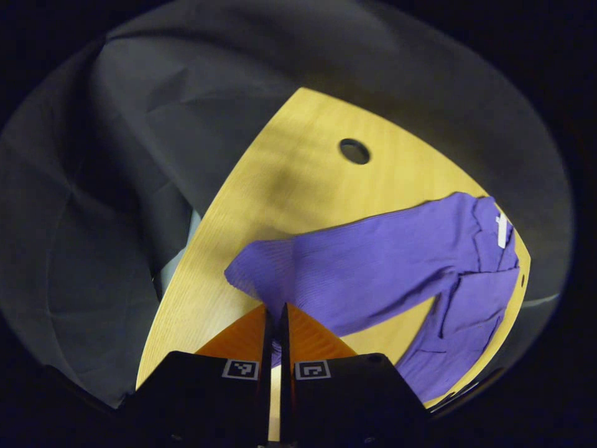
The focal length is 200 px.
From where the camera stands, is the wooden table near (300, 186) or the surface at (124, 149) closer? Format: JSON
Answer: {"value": "wooden table near (300, 186)"}
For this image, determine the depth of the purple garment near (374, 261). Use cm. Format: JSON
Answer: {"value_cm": 23.6}
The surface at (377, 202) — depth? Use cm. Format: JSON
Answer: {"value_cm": 27.4}
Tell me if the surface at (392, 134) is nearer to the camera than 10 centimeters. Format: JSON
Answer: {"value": false}
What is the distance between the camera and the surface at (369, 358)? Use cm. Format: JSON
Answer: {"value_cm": 6.3}
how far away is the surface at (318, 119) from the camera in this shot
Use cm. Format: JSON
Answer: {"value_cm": 32.3}
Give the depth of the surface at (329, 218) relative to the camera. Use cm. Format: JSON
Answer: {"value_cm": 25.2}
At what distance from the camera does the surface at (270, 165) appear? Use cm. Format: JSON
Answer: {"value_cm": 27.1}
